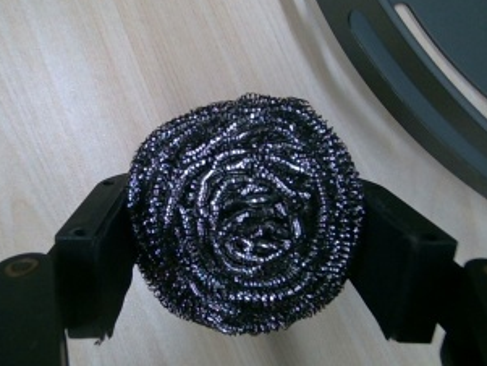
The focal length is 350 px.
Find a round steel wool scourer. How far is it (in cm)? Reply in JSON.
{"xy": [246, 208], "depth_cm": 6.4}
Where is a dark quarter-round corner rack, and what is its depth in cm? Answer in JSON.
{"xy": [486, 46], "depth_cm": 15.4}
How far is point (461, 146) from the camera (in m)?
0.141
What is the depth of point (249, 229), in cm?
6.4
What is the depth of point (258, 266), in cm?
6.5
